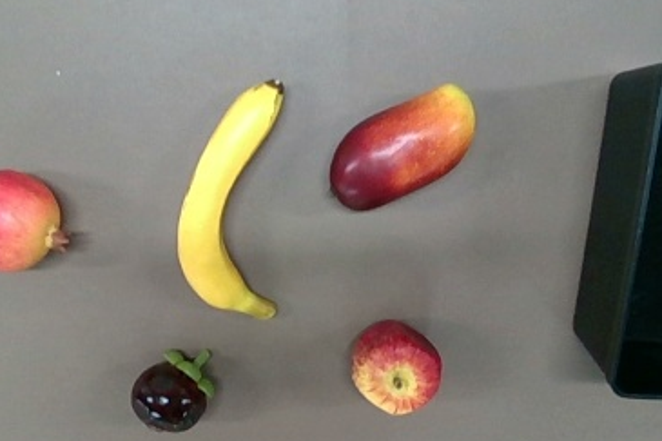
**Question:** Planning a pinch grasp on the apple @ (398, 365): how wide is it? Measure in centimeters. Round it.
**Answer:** I'd put it at 8 cm.

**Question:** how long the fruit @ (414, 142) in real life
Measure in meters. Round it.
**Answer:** It's 0.11 m long.

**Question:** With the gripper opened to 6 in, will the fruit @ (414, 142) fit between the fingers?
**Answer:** yes

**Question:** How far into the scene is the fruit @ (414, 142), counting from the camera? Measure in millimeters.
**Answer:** Its depth is about 503 mm.

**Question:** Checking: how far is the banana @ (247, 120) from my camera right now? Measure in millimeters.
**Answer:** I'd say 526 mm.

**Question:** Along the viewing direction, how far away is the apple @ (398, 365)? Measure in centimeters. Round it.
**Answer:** Maybe 54 cm.

